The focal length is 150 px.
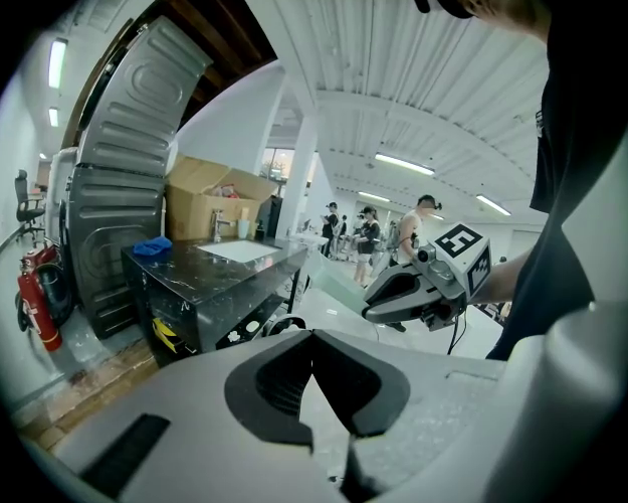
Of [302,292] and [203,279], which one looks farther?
[302,292]

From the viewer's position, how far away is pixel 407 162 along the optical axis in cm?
233.6

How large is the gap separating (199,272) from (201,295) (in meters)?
0.133

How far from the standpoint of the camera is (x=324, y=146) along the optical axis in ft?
10.776

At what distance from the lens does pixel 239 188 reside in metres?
1.234

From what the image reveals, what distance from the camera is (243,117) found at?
1255 millimetres

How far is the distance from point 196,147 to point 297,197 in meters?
1.522

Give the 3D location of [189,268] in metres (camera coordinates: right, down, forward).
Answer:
(-0.376, 0.050, 0.381)

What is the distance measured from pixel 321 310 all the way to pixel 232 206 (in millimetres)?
1539

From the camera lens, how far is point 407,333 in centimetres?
164.1

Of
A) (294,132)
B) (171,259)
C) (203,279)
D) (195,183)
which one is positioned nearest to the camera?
(203,279)

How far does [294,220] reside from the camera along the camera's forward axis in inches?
89.34

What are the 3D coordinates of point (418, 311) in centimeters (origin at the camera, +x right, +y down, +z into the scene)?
(13.6, 7.8, 16.7)

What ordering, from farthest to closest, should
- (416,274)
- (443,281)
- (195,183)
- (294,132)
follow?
(294,132), (195,183), (416,274), (443,281)

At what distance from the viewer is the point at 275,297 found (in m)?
1.286

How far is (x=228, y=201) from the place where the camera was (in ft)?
2.776

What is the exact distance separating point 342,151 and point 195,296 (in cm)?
416.7

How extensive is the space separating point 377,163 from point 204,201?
409.4 centimetres

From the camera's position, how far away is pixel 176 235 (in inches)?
29.99

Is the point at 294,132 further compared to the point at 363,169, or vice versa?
the point at 363,169

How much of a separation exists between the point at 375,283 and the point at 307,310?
170.5 centimetres

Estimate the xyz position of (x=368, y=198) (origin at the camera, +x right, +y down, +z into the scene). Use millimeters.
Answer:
(1732, -1689, 4551)
